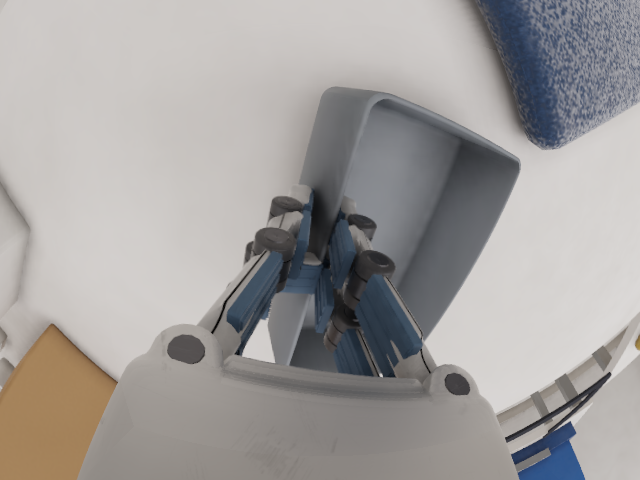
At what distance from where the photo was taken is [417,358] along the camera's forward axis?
0.225ft

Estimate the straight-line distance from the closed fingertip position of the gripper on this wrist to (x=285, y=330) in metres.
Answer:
0.08

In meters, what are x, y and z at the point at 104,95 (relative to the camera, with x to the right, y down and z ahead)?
(-0.202, -0.136, 0.177)

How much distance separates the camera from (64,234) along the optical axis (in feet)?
0.81

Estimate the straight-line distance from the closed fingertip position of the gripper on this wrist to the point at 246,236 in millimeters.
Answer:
123

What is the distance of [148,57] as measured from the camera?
0.17 metres

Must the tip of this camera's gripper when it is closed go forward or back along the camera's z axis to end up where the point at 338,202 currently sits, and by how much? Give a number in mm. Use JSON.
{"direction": "back", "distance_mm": 23}

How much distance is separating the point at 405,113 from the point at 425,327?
181mm

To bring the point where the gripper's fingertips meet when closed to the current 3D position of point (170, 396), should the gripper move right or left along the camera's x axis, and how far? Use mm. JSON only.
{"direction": "left", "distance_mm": 21}

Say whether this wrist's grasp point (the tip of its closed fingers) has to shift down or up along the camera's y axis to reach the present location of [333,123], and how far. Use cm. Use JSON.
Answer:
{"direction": "up", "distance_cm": 6.2}

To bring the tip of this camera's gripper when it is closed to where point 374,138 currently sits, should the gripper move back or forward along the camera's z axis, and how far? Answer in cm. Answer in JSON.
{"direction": "forward", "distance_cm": 3.5}

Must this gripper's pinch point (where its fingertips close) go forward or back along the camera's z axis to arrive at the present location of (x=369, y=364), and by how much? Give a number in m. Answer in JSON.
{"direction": "back", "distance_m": 0.057}

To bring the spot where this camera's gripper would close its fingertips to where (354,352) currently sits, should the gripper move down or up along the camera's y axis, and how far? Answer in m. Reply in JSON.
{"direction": "down", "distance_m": 0.041}

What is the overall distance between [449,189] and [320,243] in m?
0.14

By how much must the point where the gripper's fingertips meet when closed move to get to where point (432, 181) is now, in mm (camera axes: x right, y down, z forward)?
(100, -51, 70)

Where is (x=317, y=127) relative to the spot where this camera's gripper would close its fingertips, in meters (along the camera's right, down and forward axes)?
(0.002, -0.070, 0.009)

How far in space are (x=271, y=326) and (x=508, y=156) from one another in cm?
22.8

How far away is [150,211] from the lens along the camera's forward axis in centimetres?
23.8

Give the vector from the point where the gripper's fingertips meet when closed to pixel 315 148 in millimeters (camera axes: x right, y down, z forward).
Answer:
(1, -56, 9)

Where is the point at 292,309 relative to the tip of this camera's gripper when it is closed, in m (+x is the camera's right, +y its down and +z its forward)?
(-0.014, 0.045, 0.029)
